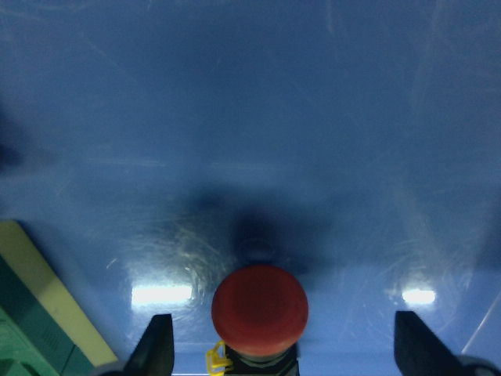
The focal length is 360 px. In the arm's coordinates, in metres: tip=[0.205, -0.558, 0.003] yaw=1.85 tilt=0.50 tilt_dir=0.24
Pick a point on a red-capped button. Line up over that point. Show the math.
Red-capped button: at (260, 303)
Spot straight below the gripper: (280, 319)
Gap right in the picture ~ -0.009 m
Gap up in the picture ~ 0.022 m
Picture right, in the arm's axes = (cos(yaw), sin(yaw)) = (cos(1.85), sin(1.85)) = (-0.276, 0.961)
Picture up, in the arm's axes = (-sin(yaw), cos(yaw)) = (-0.961, -0.276)
Move = gap right * picture right + gap up * picture up = -0.009 * (-0.276, 0.961) + 0.022 * (-0.961, -0.276) = (-0.019, -0.015) m
New position = tip + move = (0.205, -0.558) + (-0.019, -0.015) = (0.186, -0.573) m
Distance to move = sqrt((-0.019)**2 + (-0.015)**2) = 0.024 m
Already lined up (within 0.02 m)? 0.024 >= 0.02, so no
